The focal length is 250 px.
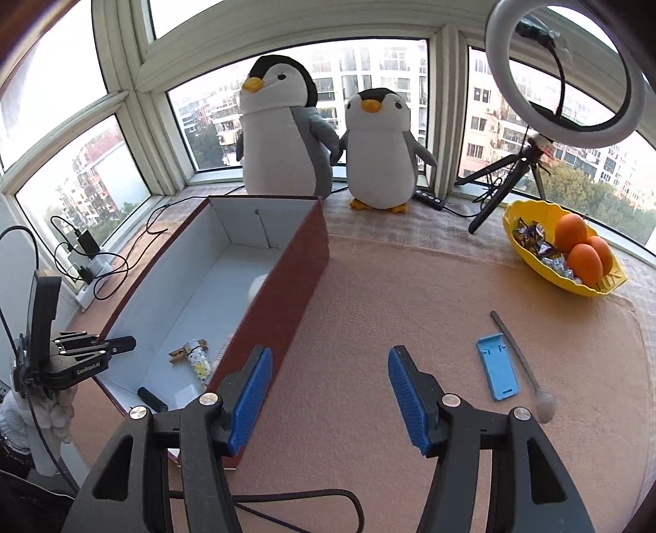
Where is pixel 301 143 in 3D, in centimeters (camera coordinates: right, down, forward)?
(-4.5, -23.5, 37.1)

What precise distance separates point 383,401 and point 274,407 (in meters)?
0.115

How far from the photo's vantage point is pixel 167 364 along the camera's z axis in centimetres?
28.2

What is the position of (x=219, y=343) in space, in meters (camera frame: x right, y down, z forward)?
(-0.141, 0.074, 0.298)

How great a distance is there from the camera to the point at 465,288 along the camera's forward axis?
307 mm

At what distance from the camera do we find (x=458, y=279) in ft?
1.046

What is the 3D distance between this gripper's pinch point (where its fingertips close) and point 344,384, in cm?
14.2

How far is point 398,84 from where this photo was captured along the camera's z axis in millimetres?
337

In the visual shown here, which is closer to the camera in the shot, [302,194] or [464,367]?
[464,367]

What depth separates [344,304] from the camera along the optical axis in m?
0.316

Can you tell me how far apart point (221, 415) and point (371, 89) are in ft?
1.398

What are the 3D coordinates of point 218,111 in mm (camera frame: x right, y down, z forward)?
(-273, -430, 472)

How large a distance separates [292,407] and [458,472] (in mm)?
224

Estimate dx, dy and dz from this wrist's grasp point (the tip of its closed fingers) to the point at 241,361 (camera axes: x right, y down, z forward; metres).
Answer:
(-0.074, 0.027, 0.065)

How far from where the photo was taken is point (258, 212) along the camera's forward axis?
1.122 feet

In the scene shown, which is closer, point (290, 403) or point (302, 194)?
point (290, 403)

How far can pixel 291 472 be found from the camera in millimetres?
197

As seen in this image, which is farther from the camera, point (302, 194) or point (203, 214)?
point (302, 194)

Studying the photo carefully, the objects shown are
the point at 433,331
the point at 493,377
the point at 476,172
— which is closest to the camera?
the point at 493,377

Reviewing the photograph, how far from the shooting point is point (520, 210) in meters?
0.343

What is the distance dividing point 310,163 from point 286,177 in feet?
0.161

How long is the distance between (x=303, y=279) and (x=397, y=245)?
0.543 ft

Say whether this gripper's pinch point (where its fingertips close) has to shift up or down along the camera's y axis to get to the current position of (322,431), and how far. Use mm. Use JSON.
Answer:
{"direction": "down", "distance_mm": 109}

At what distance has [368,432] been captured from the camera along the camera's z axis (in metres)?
0.217

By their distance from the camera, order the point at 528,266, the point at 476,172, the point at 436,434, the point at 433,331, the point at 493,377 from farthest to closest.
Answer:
the point at 476,172
the point at 528,266
the point at 433,331
the point at 493,377
the point at 436,434

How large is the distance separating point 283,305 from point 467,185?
0.436 m

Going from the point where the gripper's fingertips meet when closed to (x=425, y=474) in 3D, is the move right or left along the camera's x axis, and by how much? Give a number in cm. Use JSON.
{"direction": "right", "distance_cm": 9.1}
